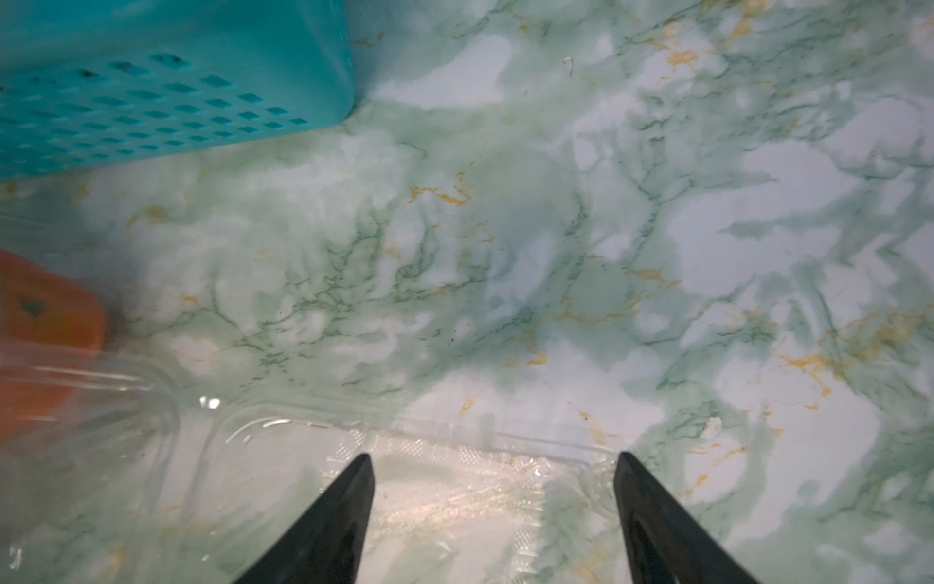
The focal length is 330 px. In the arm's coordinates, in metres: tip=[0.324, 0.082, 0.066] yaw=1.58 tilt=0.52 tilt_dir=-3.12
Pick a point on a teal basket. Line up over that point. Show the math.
Teal basket: pixel (128, 80)
Going straight down, the gripper lands at: (487, 408)
Gap right in the image ≈ -0.107 m
Gap up in the image ≈ 0.106 m
Image right, in the arm's axes = (cos(yaw), sin(yaw)) = (cos(1.58), sin(1.58)) = (-0.009, 1.000)
Image up, in the arm's axes = (-sin(yaw), cos(yaw)) = (-1.000, -0.009)
Move = gap right × image right + gap up × image up = -0.107 × (-0.009, 1.000) + 0.106 × (-1.000, -0.009) = (-0.105, -0.108) m
Goal = tip + move = (0.324, 0.082) + (-0.105, -0.108) = (0.219, -0.026) m
Distance to move = √((-0.105)² + (-0.108)²) = 0.151 m
Lined up already (within 0.02 m)? 0.151 ≥ 0.02, so no
